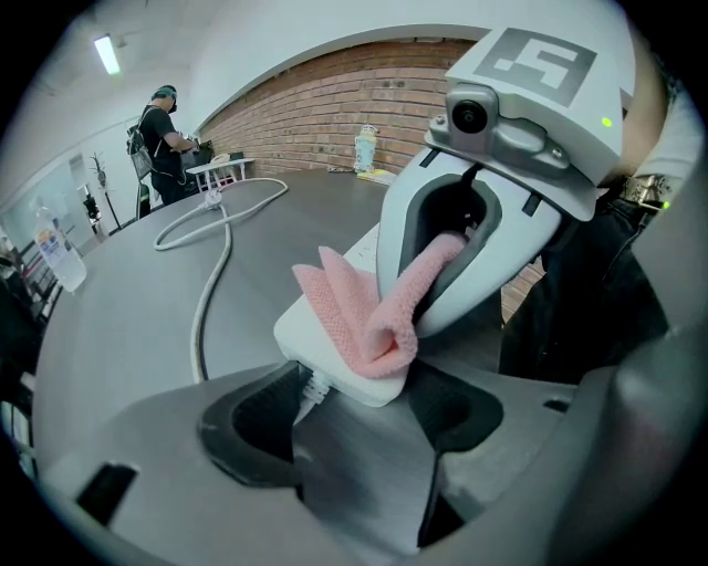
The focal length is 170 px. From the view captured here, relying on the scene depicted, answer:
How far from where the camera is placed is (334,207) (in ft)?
1.093

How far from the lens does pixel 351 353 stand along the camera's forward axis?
0.325 ft

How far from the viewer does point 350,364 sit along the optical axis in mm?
93

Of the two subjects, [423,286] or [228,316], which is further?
[228,316]

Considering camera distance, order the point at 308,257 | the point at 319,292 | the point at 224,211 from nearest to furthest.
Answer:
the point at 319,292 < the point at 308,257 < the point at 224,211

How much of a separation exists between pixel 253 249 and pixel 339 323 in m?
0.171

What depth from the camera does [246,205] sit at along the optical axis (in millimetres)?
318

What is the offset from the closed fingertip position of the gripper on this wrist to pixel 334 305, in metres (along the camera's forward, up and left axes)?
(0.000, 0.037, 0.022)

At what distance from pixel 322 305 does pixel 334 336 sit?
2.3 centimetres

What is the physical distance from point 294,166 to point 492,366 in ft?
4.816

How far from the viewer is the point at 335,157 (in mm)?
860

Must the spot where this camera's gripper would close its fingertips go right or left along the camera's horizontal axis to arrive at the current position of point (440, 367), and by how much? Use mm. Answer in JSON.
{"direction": "right", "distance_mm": 22}

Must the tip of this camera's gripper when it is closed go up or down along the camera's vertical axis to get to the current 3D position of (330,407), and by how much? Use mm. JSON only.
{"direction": "down", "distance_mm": 26}

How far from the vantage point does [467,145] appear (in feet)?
0.277

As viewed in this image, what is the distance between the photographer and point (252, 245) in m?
0.205

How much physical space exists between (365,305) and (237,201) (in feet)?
1.400

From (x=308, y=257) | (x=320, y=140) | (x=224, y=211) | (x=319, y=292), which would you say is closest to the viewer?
(x=319, y=292)

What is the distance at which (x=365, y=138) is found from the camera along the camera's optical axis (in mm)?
593

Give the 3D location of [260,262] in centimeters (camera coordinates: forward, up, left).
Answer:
(18.1, 2.2, 11.2)

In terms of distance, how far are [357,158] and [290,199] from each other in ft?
1.668

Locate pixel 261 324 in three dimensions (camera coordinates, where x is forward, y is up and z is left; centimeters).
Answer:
(12.6, -3.6, 7.8)

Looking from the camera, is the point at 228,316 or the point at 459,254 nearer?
the point at 459,254

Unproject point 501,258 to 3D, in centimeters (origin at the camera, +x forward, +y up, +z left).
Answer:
(7.6, 1.3, -8.2)

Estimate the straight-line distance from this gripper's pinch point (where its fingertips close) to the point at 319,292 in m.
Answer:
0.056

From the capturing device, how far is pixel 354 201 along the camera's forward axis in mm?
371

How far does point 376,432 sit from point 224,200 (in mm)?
530

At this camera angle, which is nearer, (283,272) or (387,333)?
(387,333)
